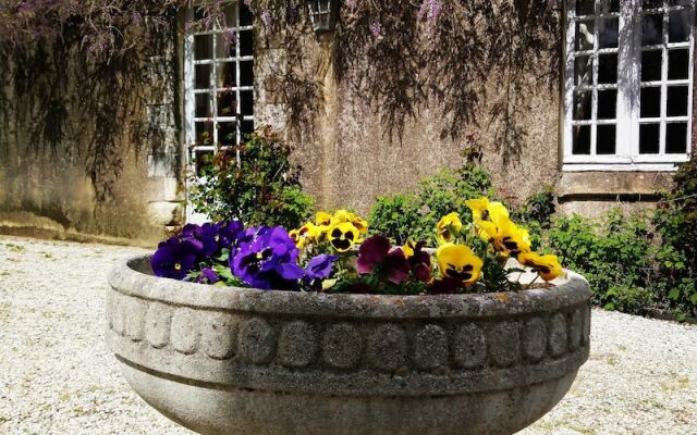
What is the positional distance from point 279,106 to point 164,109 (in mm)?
1661

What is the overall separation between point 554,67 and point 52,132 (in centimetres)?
642

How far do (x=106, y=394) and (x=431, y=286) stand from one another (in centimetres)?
233

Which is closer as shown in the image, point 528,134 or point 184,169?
point 528,134

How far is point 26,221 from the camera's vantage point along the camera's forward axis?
31.8ft

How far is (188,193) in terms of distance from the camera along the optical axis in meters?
8.45

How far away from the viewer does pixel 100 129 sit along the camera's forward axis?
912cm

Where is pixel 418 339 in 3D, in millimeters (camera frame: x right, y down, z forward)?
(148, 259, 1559)

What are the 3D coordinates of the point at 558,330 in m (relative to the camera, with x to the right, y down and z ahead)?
(0.49, 0.26, 1.71)

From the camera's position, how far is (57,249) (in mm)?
8547

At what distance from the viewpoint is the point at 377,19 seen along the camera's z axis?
715cm

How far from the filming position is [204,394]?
1658mm

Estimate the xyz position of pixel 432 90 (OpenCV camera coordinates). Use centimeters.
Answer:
(80, -120, 695)

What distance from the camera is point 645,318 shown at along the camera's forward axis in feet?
17.9

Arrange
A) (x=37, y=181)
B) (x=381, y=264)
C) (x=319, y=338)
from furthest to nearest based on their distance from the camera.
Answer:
(x=37, y=181)
(x=381, y=264)
(x=319, y=338)

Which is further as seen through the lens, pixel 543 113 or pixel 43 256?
pixel 43 256

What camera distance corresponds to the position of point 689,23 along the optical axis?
6.04 meters

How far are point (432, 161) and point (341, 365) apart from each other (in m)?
5.55

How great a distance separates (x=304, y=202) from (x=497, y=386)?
5.89 meters

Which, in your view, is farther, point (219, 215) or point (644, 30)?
point (219, 215)

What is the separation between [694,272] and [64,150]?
749cm

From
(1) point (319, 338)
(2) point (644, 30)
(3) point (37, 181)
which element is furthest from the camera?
(3) point (37, 181)

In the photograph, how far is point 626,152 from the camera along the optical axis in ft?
20.5
